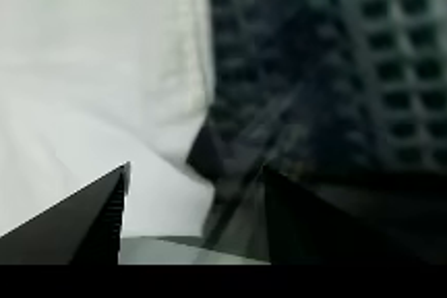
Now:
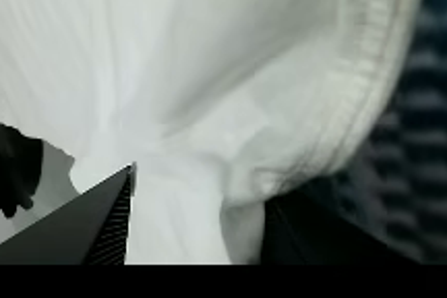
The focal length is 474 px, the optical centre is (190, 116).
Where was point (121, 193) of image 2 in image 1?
on the gripper
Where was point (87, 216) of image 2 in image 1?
on the gripper
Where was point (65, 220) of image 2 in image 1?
on the gripper
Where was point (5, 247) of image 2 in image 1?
on the gripper
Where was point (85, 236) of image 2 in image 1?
on the gripper
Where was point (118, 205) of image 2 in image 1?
on the gripper
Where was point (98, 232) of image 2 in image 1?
on the gripper
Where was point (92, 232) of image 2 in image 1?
on the gripper
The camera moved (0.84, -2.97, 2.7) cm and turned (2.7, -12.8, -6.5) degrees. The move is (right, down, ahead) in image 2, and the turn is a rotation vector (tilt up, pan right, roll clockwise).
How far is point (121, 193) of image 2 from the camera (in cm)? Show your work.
Match in image 1: it moves with the camera, so can't triangulate
Estimated depth ≈ 16.7 cm
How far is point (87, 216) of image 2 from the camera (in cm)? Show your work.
Match in image 1: it moves with the camera, so can't triangulate
Estimated depth ≈ 14.4 cm
